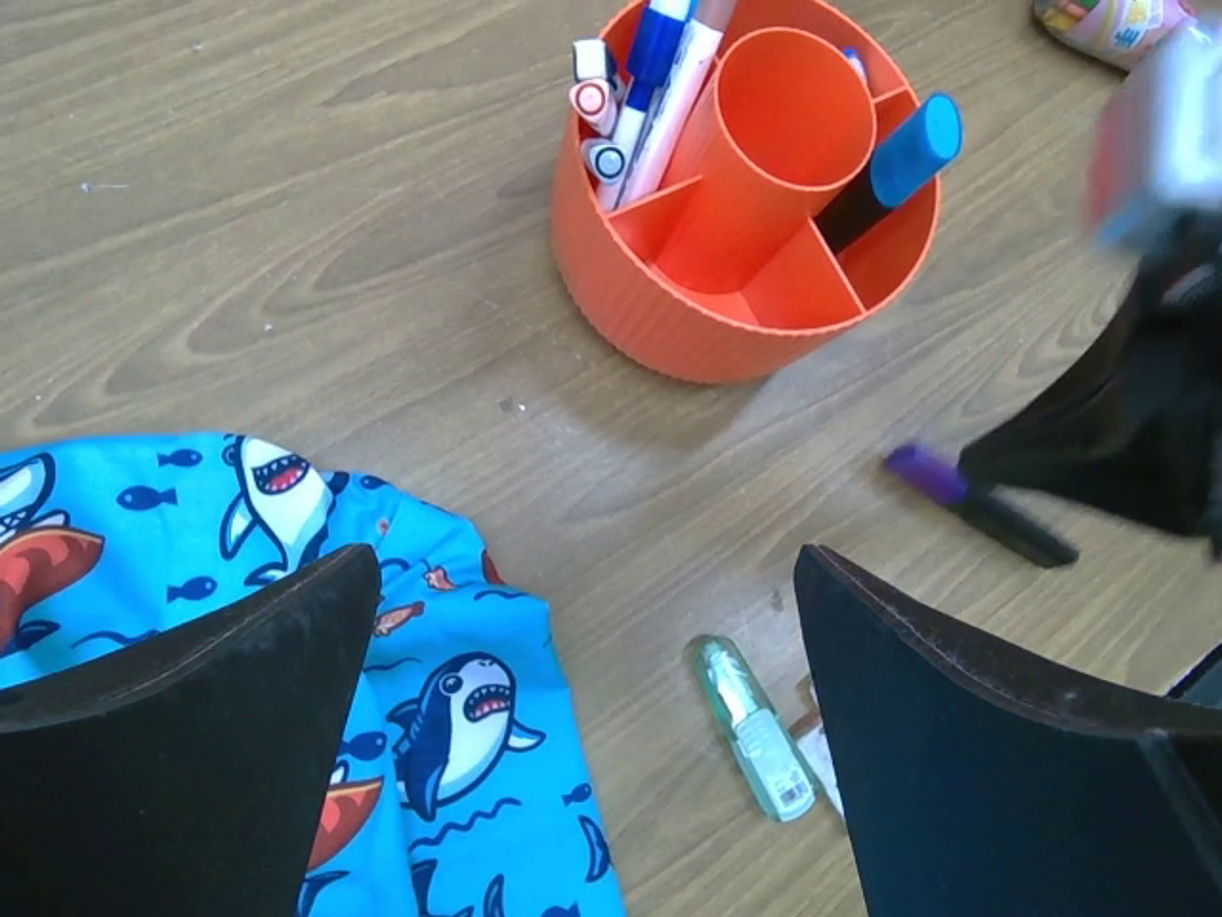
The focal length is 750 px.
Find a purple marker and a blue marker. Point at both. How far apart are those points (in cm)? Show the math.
Purple marker: pixel (913, 463), depth ~ 37.0 cm
Blue marker: pixel (927, 142), depth ~ 25.2 cm
Gap across the image ~ 11.6 cm
Depth gap = 37.0 - 25.2 = 11.8 cm
Distance = sqrt(gap across the image**2 + depth gap**2) = sqrt(11.6**2 + 11.8**2) = 16.5 cm
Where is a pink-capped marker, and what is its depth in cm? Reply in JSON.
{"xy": [592, 100], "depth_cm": 22.5}
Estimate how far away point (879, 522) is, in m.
0.373
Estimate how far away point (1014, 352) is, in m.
0.410
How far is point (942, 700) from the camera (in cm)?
8.4
